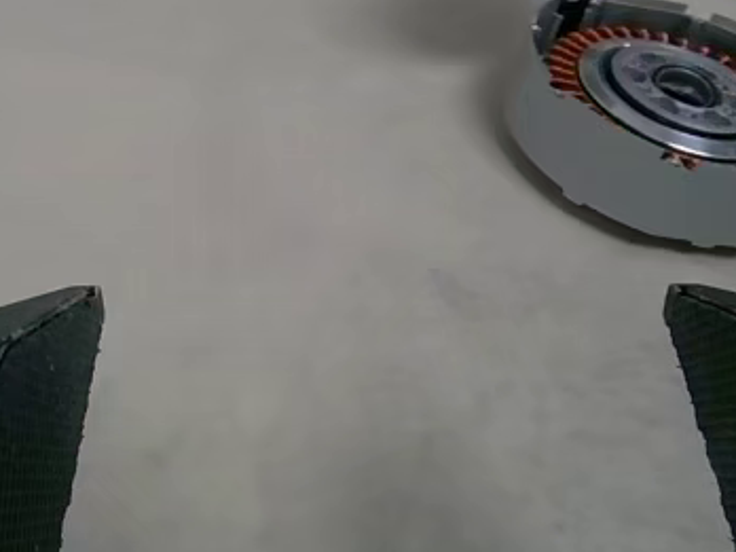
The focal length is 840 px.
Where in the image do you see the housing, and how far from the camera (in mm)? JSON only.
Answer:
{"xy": [682, 119], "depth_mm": 185}

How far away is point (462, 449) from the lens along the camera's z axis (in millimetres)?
136

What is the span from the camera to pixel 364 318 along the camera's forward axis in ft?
0.497

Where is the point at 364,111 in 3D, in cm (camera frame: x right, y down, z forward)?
(-0.1, -3.8, 19.6)

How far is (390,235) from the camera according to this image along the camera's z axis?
0.554 ft

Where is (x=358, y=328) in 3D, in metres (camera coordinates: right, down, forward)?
(-0.002, 0.009, 0.149)

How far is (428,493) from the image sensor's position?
129mm

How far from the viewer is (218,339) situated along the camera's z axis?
140mm

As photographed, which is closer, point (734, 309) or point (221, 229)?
point (734, 309)

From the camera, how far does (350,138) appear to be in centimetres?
18.8

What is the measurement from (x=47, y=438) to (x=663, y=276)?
0.135m

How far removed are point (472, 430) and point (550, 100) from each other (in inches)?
3.00

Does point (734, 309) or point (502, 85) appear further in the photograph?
point (502, 85)

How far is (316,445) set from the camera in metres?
0.130

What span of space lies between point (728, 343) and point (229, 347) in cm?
7.6

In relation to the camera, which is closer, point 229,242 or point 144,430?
point 144,430

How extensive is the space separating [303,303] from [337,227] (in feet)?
0.073

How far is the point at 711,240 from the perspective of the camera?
0.598ft
